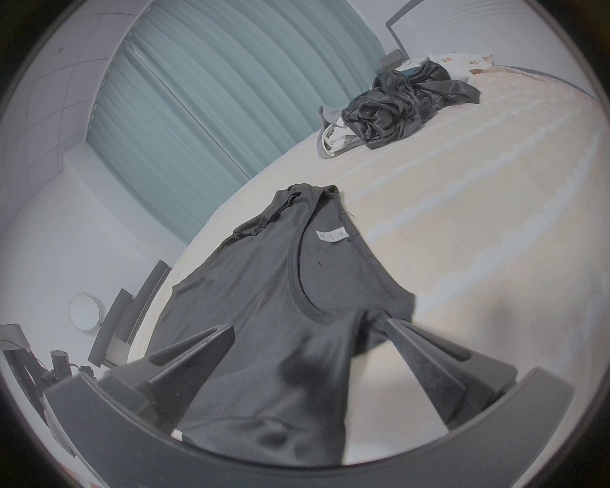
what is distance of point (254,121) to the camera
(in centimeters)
122.5 centimeters

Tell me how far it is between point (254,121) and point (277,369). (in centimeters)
168.4 centimeters

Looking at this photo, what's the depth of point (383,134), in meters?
0.231 meters

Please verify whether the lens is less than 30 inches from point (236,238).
Yes

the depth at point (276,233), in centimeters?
25.7 centimeters

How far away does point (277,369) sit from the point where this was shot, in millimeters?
108 millimeters

